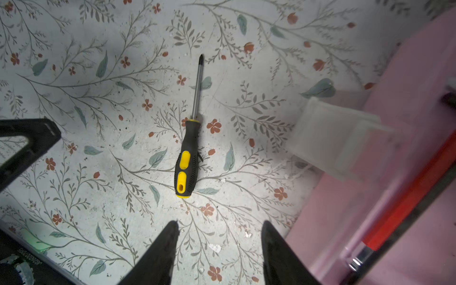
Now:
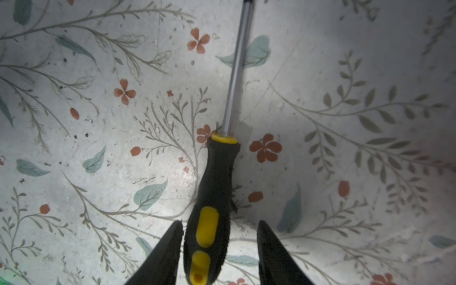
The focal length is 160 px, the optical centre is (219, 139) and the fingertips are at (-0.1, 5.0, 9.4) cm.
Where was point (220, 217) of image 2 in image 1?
[191, 156]
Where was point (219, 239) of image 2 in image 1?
[190, 166]
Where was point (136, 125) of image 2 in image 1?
[152, 120]
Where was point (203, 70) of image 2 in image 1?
[184, 92]
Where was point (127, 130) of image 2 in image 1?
[147, 124]
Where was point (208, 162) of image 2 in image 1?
[185, 132]
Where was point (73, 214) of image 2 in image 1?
[113, 175]
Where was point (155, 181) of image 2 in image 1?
[160, 149]
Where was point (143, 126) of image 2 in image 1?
[155, 121]
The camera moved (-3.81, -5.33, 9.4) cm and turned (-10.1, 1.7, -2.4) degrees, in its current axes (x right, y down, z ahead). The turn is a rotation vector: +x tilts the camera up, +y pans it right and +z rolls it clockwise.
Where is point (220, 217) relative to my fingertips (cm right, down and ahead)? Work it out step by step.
Same point in image 1: (191, 156)
Lens distortion: small
Without the rotation = (191, 156) rotated by (10.1, -1.7, 2.4) degrees = (186, 126)
Disparity in y = 126 − 217 = -91 px
Pixels from centre = 126 − 139 = -13 px
Depth = (focal length × move down − pixels from centre × move ahead) ÷ disparity = (160 × (-5.33) − (-13) × 9.4) ÷ (-91) = (-852.8 − (-122.2)) ÷ (-91) = -730.6 ÷ (-91) = 8.0 cm
Right of the camera ≈ 0.0 cm
Down from the camera ≈ 3.7 cm
Offset = (right, down, depth) − fingertips = (0.0, 3.7, 8.0) − (-0.1, 5.0, 9.4) = (0.1, -1.3, -1.4) cm
Is that point where the fingertips would close? no
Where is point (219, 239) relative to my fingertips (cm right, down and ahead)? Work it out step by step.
Same point in image 1: (190, 166)
Lens distortion: small
Without the rotation = (190, 166) rotated by (10.1, -1.7, 2.4) degrees = (185, 136)
Disparity in y = 136 − 239 = -103 px
Pixels from centre = 136 − 139 = -3 px
Depth = (focal length × move down − pixels from centre × move ahead) ÷ disparity = (160 × (-5.33) − (-3) × 9.4) ÷ (-103) = (-852.8 − (-28.2)) ÷ (-103) = -824.6 ÷ (-103) = 8.0 cm
Right of the camera ≈ 0.0 cm
Down from the camera ≈ 4.7 cm
Offset = (right, down, depth) − fingertips = (0.0, 4.7, 8.0) − (-0.1, 5.0, 9.4) = (0.1, -0.3, -1.4) cm
Is that point where the fingertips would close? yes
